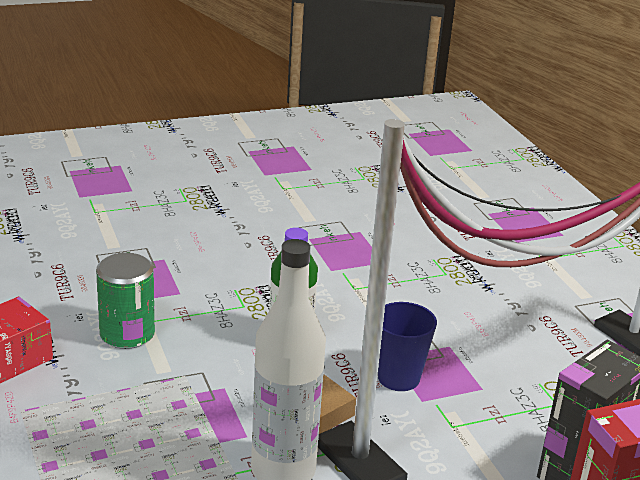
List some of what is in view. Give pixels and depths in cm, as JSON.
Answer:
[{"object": "cup", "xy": [405, 350], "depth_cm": 135.4}, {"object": "bottle", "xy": [288, 376], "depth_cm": 115.1}]

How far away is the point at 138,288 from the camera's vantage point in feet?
4.581

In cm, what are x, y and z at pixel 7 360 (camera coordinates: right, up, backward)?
(-39.2, -15.1, -135.7)

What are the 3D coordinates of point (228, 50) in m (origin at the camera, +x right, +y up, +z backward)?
(-0.414, 0.856, -4.890)

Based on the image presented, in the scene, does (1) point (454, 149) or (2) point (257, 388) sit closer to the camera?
(2) point (257, 388)

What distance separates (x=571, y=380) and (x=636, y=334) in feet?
1.213

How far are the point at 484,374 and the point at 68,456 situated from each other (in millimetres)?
548

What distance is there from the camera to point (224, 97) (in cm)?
443.5

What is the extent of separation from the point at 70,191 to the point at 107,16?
3567mm

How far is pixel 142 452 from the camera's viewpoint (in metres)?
1.272

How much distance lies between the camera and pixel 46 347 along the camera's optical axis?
139.6cm

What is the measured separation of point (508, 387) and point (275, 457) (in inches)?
14.44

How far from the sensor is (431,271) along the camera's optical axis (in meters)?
1.655

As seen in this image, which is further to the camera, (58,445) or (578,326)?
(578,326)

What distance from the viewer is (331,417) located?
131.7 centimetres

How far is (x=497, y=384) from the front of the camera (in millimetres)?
1424

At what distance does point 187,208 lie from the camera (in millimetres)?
1777

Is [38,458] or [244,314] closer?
[38,458]
